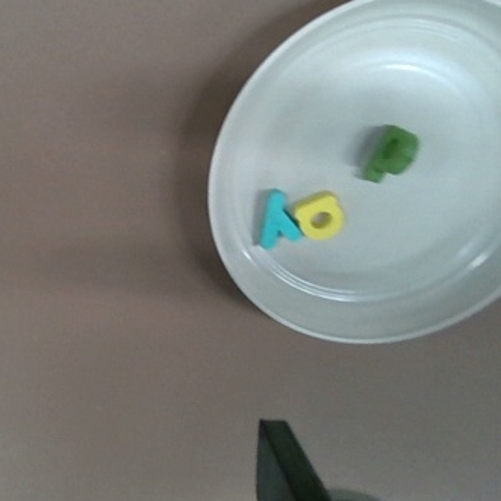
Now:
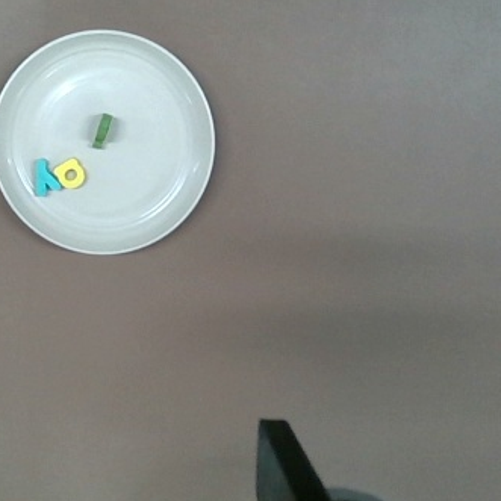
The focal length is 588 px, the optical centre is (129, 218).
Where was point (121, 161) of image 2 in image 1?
[403, 203]
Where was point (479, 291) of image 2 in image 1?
out of view
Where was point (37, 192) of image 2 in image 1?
[260, 241]
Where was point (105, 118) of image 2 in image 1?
[390, 133]
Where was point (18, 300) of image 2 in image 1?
[200, 384]
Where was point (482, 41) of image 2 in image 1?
out of view
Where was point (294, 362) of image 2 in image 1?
out of view
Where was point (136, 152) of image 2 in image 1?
[428, 188]
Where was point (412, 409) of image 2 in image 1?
out of view
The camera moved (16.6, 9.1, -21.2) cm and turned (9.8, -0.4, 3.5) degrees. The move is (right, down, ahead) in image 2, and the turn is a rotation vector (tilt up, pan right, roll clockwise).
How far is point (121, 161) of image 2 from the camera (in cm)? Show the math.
In image 1: (403, 203)
Lens distortion: small
With the camera's turn undone = (403, 203) rotated by (-9.8, 0.4, -3.5) degrees = (412, 287)
Shift in x = 412 - 121 = 291 px
Pixels from centre = 412 - 129 = 283 px
Depth = (focal length * move right - pixels from centre * move ahead) / shift = (588 * 16.6 - 283 * (-21.2)) / 291 = (9760.8 - (-5999.6)) / 291 = 15760.4 / 291 = 54.2 cm
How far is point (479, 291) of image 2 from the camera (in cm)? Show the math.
In image 1: out of view, so can't triangulate
Depth: about 57.8 cm
